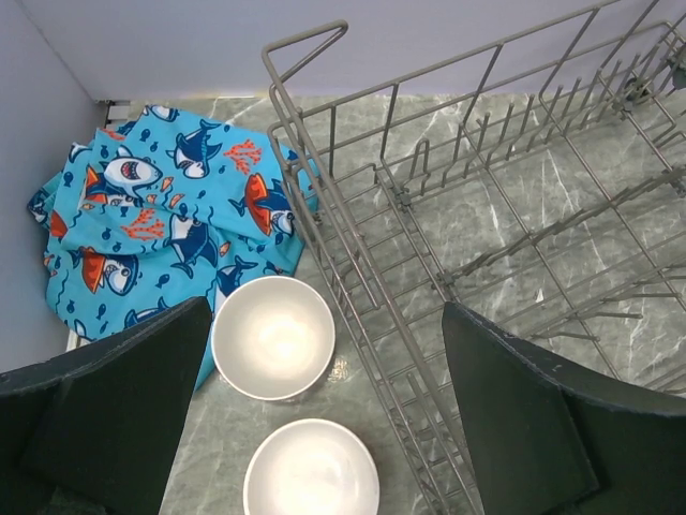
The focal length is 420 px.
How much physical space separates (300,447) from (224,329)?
0.440 feet

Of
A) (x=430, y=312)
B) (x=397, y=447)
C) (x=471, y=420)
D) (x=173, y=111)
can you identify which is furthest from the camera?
(x=173, y=111)

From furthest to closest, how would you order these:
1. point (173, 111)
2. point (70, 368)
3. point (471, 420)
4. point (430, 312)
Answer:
1. point (173, 111)
2. point (430, 312)
3. point (471, 420)
4. point (70, 368)

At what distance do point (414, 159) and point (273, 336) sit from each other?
10.35 inches

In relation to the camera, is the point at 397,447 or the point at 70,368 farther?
the point at 397,447

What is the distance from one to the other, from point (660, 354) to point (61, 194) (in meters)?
0.667

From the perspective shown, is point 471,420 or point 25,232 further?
point 25,232

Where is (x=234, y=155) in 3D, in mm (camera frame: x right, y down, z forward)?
(-125, -122, 487)

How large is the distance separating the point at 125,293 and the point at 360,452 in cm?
28.9

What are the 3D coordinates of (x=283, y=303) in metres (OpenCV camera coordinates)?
(-0.060, 0.045, 0.438)

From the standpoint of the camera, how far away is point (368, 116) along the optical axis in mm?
552

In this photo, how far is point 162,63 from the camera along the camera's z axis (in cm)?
51.8

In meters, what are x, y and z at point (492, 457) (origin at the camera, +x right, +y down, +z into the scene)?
(0.037, 0.048, 0.102)

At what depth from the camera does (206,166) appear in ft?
1.567

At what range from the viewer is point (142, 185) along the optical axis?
1.468 ft

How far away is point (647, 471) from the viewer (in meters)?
0.055

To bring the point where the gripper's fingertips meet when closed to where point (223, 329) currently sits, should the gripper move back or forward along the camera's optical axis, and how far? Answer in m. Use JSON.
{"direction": "forward", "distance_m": 0.257}

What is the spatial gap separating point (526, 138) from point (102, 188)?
0.516 metres

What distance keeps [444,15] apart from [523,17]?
0.293 ft

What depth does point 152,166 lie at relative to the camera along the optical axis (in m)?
0.461

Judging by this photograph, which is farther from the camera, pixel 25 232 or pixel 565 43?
pixel 565 43

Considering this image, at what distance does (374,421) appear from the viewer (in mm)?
431

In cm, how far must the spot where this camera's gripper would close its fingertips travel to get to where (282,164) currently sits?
21.1

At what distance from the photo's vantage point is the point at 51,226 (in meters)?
0.435

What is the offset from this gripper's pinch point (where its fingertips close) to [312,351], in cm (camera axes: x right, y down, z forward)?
(-2.4, 7.6, 28.5)

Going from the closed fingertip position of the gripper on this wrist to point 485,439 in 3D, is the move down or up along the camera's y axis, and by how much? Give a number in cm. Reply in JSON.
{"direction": "down", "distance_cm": 2.8}

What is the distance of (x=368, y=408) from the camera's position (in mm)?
435
